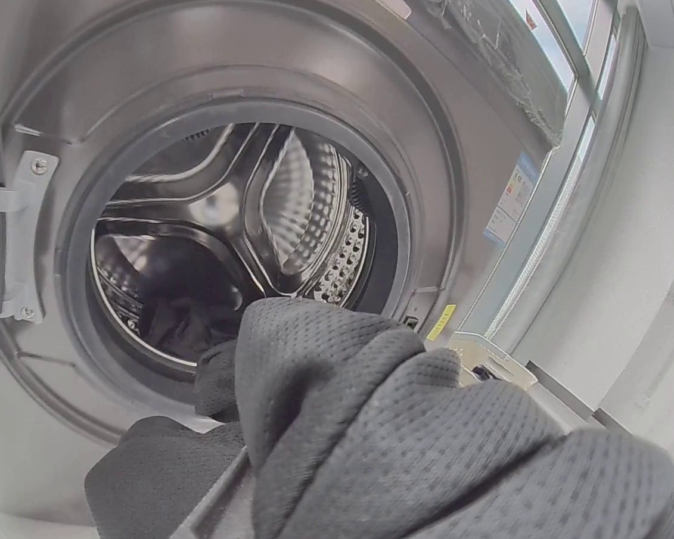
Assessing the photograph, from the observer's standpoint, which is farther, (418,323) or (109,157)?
(418,323)

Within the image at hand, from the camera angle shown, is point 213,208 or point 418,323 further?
point 213,208

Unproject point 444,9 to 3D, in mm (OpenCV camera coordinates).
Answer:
(92, -208, 200)

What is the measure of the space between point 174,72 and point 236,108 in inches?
1.81

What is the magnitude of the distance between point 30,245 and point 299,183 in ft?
1.460

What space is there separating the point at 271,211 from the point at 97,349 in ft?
1.238

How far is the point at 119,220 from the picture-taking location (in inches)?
16.28

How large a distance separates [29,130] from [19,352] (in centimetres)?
18.0

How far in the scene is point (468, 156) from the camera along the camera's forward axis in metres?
0.289

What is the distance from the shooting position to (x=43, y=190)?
0.467ft

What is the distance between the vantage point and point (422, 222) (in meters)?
0.308

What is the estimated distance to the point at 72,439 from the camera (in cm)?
21.4

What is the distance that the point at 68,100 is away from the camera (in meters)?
0.131

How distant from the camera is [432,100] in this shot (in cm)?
24.4

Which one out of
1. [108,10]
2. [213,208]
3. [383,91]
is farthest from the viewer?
[213,208]

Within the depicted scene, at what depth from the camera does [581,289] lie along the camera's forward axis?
6.038ft

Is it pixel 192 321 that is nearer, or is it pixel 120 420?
pixel 120 420

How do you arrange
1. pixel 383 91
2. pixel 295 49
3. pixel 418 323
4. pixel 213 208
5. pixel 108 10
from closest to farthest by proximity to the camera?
1. pixel 108 10
2. pixel 295 49
3. pixel 383 91
4. pixel 418 323
5. pixel 213 208

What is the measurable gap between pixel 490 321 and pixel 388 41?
2030 millimetres

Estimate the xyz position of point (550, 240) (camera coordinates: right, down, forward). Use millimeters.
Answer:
(1371, -185, 1792)

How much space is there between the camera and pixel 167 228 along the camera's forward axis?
0.450 metres

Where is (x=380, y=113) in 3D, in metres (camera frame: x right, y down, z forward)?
(0.037, -0.126, 0.236)

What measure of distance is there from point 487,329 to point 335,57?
2.073m
